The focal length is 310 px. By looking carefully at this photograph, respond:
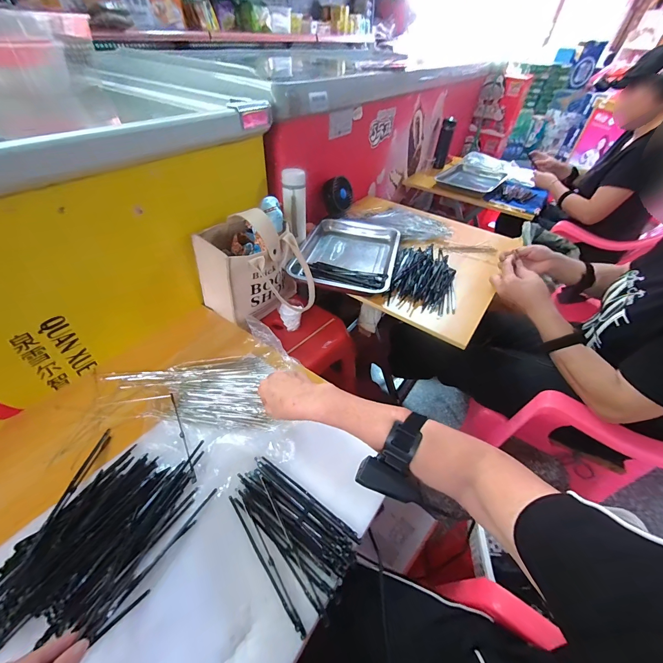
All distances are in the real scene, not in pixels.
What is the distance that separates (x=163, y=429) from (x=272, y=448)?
0.205 metres

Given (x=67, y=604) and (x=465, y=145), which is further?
(x=465, y=145)

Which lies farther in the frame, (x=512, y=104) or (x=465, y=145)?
(x=465, y=145)

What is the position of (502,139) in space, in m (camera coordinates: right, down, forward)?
(1.002, -1.129, 1.797)

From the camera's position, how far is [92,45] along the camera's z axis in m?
0.930

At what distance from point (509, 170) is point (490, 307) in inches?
42.60

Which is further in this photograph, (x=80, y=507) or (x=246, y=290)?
(x=246, y=290)

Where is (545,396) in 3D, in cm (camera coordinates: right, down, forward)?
(46.7, 14.1, 66.6)

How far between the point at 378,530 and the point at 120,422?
0.615m

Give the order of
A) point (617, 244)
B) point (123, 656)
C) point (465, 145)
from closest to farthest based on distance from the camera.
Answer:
1. point (123, 656)
2. point (617, 244)
3. point (465, 145)

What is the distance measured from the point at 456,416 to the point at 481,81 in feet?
6.023

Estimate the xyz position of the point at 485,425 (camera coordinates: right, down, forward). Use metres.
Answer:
(0.417, 0.255, 0.829)

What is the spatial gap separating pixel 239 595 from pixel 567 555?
1.255 feet

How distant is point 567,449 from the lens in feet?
2.485

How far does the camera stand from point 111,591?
379 mm

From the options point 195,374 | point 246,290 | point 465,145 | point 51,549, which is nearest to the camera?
point 51,549

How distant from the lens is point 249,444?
528mm

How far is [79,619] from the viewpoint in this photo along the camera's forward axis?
366mm

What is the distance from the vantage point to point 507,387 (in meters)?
0.800

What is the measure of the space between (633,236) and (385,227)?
3.266 ft

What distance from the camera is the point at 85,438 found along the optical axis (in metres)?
0.560

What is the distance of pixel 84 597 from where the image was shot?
377 millimetres

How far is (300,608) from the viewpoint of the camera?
0.389 m
